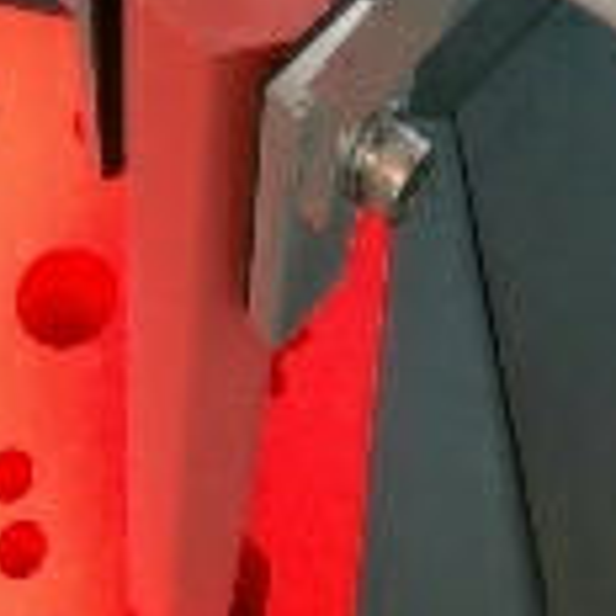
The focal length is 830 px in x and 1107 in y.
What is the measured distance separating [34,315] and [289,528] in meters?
0.115

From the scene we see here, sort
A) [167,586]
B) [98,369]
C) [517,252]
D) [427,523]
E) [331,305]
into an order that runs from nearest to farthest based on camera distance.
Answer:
[167,586] < [98,369] < [331,305] < [427,523] < [517,252]

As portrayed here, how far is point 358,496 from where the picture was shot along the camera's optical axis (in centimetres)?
26.0

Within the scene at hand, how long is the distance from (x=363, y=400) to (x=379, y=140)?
0.164 meters

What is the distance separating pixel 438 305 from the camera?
37.2 centimetres

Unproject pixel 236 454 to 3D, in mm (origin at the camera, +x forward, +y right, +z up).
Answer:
(184, -16, -25)

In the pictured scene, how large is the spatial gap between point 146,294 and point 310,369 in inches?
5.15

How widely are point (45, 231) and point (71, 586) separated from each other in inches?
4.31

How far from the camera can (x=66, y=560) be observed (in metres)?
0.234

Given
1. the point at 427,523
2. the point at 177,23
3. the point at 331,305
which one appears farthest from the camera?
the point at 427,523

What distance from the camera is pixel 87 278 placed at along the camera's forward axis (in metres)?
0.299

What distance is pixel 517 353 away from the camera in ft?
1.149

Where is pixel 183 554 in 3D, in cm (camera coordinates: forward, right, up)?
(19.7, -3.0, -4.5)

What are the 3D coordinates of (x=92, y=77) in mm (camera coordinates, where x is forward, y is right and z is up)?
(141, -37, 30)

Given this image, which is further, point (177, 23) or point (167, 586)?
point (167, 586)

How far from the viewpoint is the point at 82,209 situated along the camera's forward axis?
11.97 inches

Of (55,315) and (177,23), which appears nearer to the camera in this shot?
(177,23)

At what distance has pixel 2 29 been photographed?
0.352 metres

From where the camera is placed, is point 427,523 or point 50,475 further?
point 427,523

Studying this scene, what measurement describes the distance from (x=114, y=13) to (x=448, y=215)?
0.917 feet

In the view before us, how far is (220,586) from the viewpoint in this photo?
0.213 m

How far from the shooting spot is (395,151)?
0.119 metres

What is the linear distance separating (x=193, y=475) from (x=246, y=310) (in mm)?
37
